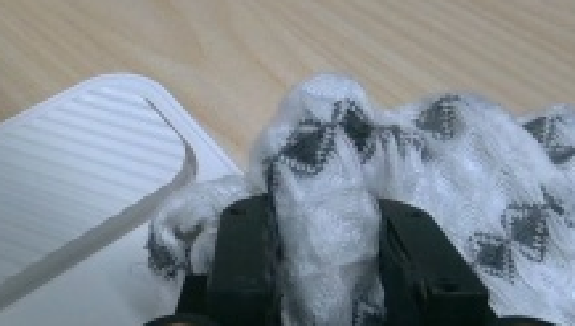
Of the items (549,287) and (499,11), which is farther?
(499,11)

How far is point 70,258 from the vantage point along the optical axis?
5.40 inches

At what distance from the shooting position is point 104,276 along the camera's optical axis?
134mm

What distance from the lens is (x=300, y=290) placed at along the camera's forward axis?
8.8 cm

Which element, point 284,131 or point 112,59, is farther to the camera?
point 112,59

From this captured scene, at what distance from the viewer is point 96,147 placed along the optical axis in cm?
15.9

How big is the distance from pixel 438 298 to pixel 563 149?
61mm

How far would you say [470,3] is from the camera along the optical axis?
0.20m

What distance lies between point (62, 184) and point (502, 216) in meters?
0.11

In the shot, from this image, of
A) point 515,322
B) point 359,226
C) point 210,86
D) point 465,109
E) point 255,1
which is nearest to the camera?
point 515,322

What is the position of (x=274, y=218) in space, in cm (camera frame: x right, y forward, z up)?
(-0.2, 9.7, -1.0)

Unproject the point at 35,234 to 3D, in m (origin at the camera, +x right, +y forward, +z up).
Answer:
(-0.063, 0.141, -0.018)

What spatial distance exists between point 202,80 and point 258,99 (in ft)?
0.06

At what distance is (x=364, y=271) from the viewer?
0.09m

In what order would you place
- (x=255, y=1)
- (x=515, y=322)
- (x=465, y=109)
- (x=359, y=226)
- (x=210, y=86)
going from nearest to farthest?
(x=515, y=322) < (x=359, y=226) < (x=465, y=109) < (x=210, y=86) < (x=255, y=1)

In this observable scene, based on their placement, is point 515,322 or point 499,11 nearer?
point 515,322

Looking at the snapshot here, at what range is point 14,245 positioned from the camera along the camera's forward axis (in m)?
0.14

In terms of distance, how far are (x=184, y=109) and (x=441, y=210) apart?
0.09 meters

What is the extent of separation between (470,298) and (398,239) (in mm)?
16

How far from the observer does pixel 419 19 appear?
0.20 meters

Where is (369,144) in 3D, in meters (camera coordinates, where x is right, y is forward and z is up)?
(0.015, 0.109, 0.003)

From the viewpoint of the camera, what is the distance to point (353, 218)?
0.310 ft

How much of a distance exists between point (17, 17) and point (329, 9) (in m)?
0.11
